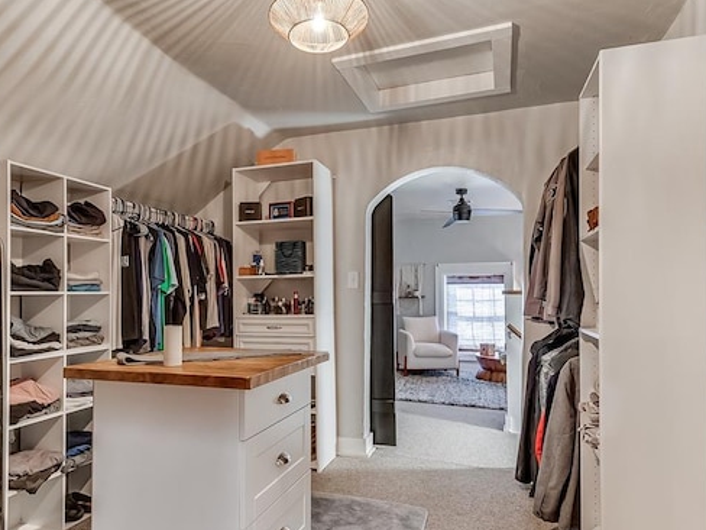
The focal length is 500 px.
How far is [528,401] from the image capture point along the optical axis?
2914 mm

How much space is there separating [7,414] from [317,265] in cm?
191

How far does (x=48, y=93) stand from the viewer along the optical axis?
2227 millimetres

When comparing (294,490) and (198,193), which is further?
(198,193)

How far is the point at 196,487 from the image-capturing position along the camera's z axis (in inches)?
61.1

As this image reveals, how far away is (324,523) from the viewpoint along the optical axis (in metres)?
2.39

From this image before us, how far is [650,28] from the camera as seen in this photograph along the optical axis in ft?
7.89

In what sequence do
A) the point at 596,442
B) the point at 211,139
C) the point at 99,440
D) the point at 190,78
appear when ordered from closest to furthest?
the point at 99,440 → the point at 596,442 → the point at 190,78 → the point at 211,139

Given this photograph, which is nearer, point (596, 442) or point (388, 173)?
point (596, 442)

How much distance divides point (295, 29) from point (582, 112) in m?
1.27

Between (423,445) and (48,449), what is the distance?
255 centimetres

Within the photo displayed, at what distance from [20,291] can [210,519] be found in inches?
56.5

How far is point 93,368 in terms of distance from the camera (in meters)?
1.61

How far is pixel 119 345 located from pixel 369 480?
1724 millimetres

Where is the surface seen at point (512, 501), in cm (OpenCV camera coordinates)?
(88, 131, 277)

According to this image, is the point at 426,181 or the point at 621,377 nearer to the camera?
the point at 621,377

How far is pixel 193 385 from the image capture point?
1490mm

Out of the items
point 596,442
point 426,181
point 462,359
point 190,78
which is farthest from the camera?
point 462,359

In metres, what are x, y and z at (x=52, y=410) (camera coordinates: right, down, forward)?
(-1.49, 0.72, 2.37)

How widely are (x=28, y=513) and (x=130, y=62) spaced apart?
2.28 metres

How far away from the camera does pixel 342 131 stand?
378 cm

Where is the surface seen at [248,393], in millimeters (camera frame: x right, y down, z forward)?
(-335, 408, 1558)

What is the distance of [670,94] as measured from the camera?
5.69 feet
